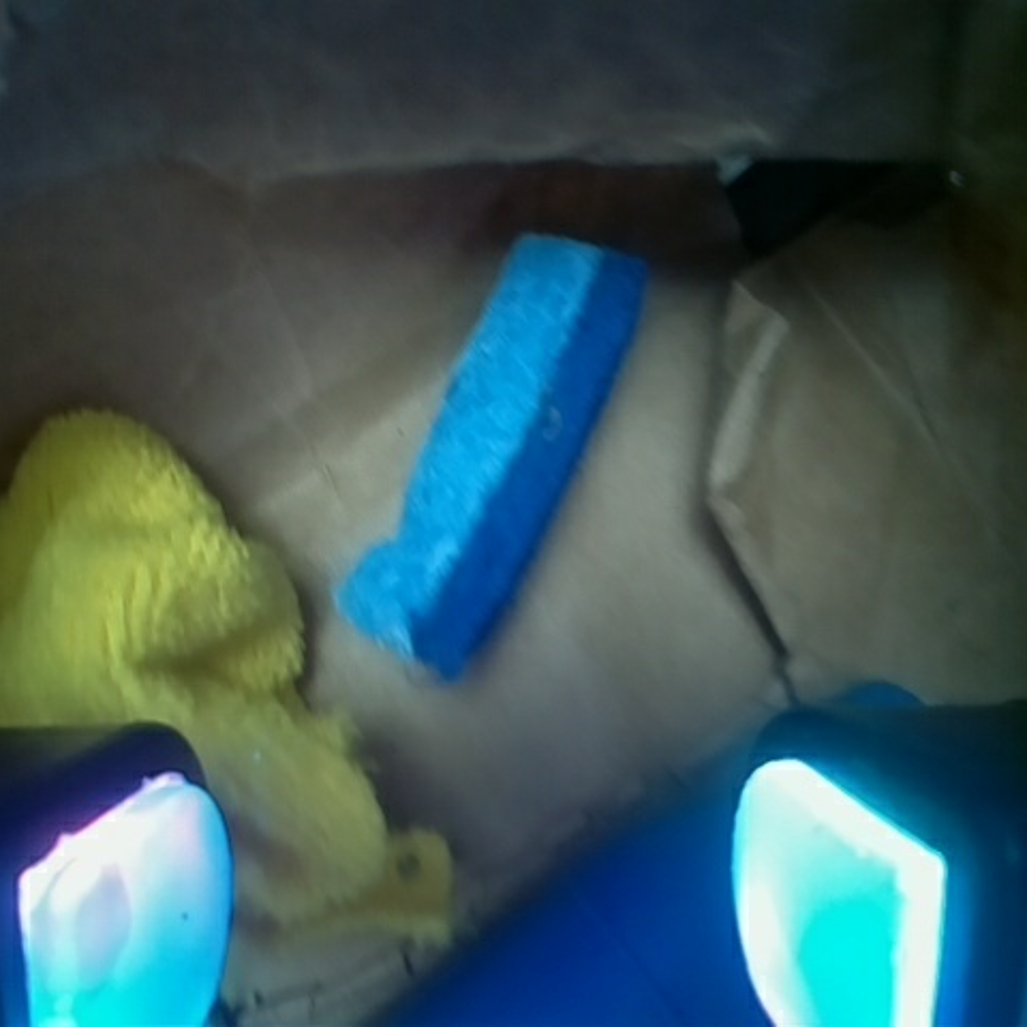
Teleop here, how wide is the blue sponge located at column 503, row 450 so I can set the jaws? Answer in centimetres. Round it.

The blue sponge located at column 503, row 450: about 2 centimetres.

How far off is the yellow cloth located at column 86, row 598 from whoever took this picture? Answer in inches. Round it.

Roughly 3 inches from the viewpoint.

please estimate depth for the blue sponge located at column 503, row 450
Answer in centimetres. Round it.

I'd say 10 centimetres.

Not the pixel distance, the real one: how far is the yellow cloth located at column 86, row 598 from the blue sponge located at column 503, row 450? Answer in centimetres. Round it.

I'd say 5 centimetres.

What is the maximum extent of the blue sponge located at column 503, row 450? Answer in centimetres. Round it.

Roughly 6 centimetres at its longest.

